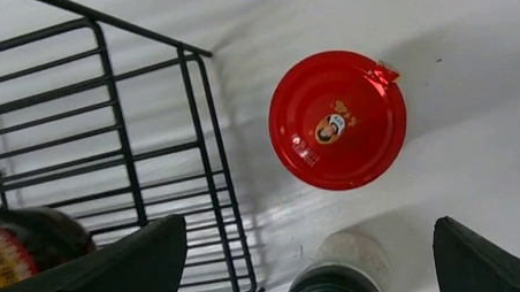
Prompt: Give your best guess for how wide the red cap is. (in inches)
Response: Approximately 2.5 in.

